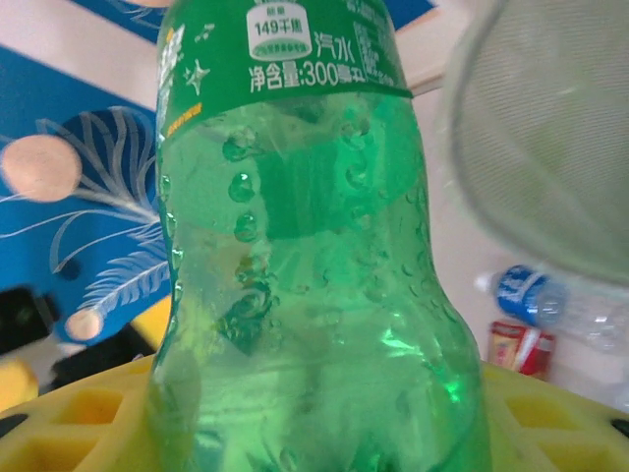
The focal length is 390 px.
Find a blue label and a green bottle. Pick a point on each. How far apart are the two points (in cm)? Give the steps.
Blue label: at (521, 284), depth ≈ 42.0 cm
Green bottle: at (317, 353), depth ≈ 6.5 cm
Offset across the image ≈ 23.0 cm
Depth offset = 42.0 − 6.5 = 35.5 cm
Total distance = √(offset across the image² + depth offset²) = √(23.0² + 35.5²) = 42.3 cm
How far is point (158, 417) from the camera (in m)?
0.07
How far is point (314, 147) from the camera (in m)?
0.07
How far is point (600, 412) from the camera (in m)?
0.07
